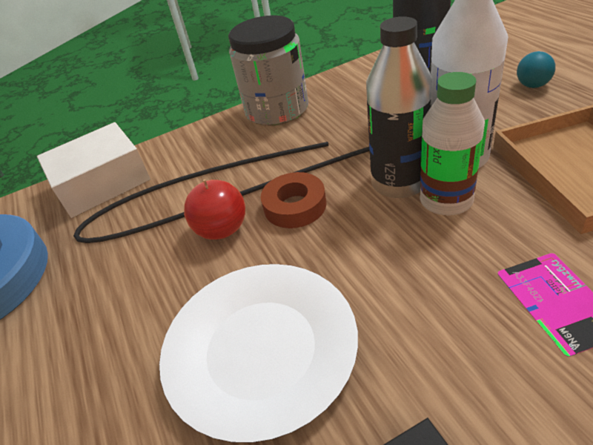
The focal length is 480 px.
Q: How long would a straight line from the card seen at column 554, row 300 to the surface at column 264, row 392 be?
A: around 23.5cm
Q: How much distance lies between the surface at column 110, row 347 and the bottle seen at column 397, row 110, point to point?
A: around 32.0cm
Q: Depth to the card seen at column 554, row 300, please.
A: around 37.4cm
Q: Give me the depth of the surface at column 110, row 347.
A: around 40.6cm
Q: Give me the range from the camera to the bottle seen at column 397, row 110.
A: around 41.7cm
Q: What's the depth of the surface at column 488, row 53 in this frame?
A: around 41.4cm
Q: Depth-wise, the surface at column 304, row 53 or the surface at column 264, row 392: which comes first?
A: the surface at column 264, row 392
